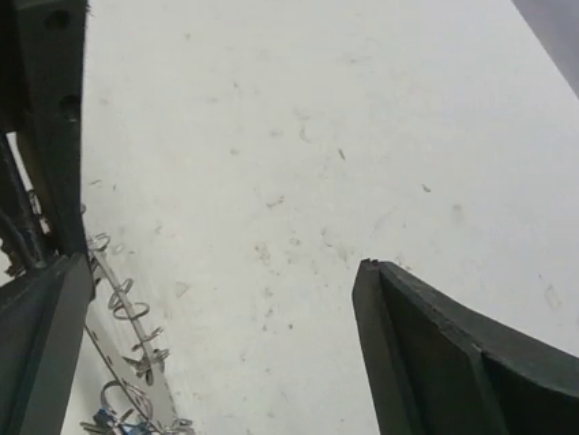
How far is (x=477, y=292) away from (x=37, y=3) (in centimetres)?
49.9

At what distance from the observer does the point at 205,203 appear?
0.510m

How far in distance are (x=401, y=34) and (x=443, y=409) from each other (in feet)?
2.133

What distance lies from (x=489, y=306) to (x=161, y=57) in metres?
0.388

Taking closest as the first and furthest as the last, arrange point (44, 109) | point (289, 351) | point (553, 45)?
point (44, 109), point (289, 351), point (553, 45)

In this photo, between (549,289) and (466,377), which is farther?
(549,289)

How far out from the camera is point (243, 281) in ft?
1.614

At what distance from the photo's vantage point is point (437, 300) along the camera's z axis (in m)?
0.115

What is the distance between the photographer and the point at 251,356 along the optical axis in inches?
18.43

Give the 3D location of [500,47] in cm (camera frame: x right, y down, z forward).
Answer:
(25.8, -21.0, 74.6)

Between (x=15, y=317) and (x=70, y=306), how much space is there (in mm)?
36

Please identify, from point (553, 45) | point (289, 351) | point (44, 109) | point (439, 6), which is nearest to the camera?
point (44, 109)

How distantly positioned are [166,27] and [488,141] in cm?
36.6

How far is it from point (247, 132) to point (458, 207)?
225 mm

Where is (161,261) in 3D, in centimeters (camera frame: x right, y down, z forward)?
(-10.4, 3.5, 47.4)

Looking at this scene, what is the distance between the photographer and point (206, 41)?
587 mm

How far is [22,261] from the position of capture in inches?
7.94

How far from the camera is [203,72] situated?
0.568 metres

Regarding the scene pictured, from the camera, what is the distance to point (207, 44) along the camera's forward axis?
586 millimetres

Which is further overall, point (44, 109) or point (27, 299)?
point (44, 109)

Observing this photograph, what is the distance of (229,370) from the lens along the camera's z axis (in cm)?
45.8

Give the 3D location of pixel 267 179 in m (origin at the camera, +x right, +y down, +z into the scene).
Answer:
(-0.021, -0.035, 0.544)

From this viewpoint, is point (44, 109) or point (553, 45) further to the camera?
point (553, 45)
